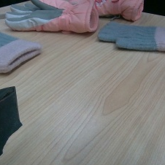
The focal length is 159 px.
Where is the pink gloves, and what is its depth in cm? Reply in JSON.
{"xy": [72, 14], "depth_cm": 29.7}
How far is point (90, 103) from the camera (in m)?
0.174
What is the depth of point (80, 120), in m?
0.157
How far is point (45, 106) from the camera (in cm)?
17.1
